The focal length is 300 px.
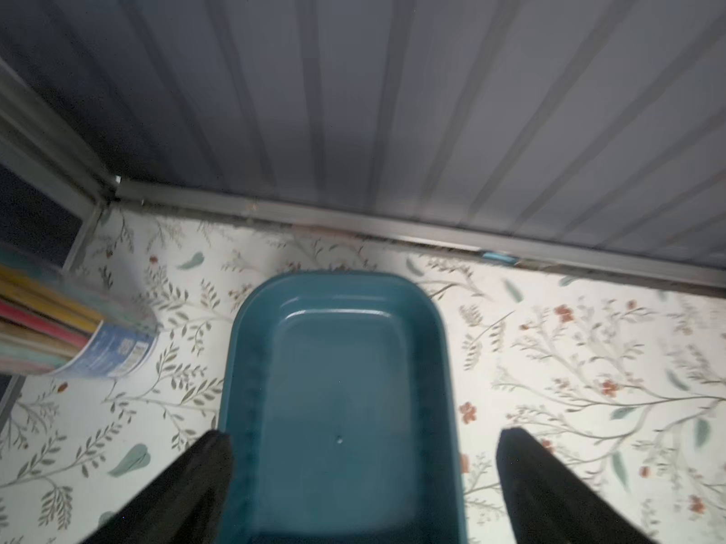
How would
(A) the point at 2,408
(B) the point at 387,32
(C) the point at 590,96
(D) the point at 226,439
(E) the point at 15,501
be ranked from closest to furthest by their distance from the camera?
(D) the point at 226,439 < (B) the point at 387,32 < (C) the point at 590,96 < (E) the point at 15,501 < (A) the point at 2,408

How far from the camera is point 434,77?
20.4cm

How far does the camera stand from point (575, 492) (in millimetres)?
68

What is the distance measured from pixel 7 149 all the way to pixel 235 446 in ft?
0.996

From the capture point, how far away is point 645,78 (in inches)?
7.44

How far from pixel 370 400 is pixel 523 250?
235 millimetres

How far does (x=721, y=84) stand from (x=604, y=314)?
206 mm

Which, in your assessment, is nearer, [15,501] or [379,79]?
[379,79]

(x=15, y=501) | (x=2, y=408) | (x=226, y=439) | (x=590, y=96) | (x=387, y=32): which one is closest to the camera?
(x=226, y=439)

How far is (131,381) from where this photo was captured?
0.270m

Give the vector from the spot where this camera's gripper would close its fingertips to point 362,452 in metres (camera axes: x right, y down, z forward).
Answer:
(0.000, 0.097, 0.171)

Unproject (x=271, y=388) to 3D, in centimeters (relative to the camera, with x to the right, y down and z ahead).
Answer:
(-8.2, 9.8, 27.3)

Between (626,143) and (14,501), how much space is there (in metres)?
0.541

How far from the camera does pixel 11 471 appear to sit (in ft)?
0.793

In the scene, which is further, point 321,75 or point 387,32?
point 321,75

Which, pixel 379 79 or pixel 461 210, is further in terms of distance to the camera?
pixel 461 210

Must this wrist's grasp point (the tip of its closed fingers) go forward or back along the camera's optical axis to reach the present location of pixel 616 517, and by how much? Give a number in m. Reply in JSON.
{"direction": "back", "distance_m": 0.034}

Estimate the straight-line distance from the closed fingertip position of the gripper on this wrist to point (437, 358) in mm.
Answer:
160

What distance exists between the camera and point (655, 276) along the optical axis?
349 mm

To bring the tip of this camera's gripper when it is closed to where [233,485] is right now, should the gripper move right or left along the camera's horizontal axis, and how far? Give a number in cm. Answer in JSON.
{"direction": "left", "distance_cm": 9.6}

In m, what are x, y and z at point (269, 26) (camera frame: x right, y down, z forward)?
(-0.057, -0.142, 0.186)

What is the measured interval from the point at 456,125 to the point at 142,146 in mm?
301

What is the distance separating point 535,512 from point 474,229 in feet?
1.069

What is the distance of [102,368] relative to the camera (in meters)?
0.234

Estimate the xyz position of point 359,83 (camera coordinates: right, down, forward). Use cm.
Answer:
(-0.3, -12.4, 21.4)

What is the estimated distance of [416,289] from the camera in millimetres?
251

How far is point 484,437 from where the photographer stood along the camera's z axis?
0.278 m
